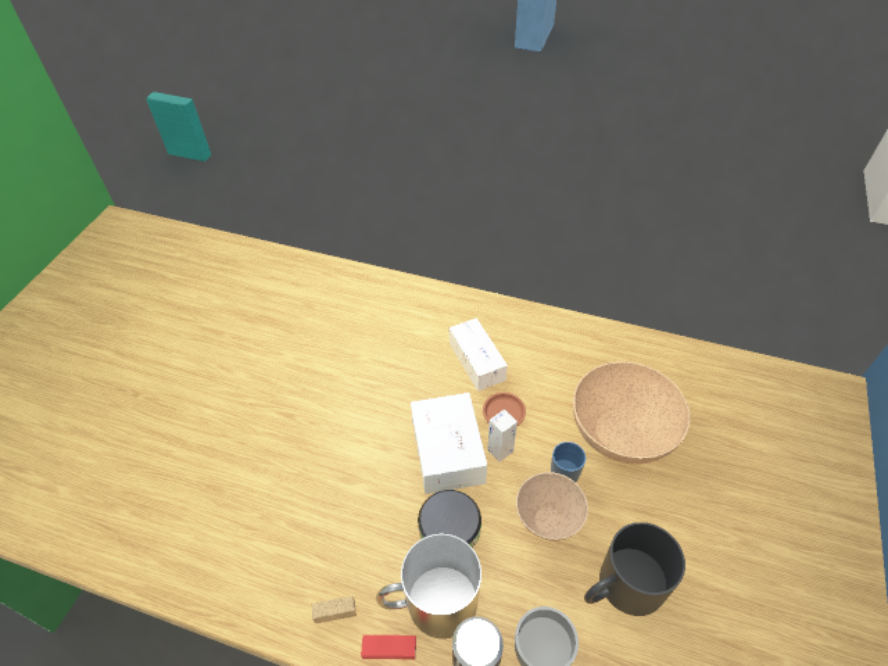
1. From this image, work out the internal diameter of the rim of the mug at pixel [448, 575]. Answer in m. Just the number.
0.090
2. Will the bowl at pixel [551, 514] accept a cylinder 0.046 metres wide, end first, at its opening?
yes
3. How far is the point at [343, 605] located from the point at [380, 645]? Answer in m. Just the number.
0.067
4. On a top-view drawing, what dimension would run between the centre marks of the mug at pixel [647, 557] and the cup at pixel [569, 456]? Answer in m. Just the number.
0.170
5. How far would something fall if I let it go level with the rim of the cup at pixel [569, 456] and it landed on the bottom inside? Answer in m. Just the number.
0.046
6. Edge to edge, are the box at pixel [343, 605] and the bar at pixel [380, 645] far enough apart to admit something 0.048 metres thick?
no
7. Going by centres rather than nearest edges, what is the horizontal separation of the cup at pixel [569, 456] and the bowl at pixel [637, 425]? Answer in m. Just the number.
0.117
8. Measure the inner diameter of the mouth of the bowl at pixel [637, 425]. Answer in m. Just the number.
0.160
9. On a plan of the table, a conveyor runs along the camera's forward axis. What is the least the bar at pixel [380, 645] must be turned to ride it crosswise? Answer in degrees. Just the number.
1
